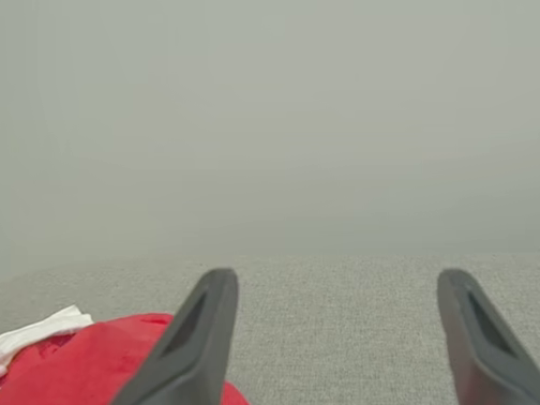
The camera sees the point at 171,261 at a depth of 48.7 cm.
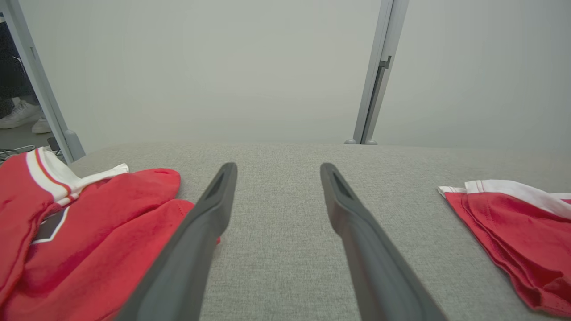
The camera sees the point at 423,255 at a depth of 20.3 cm.
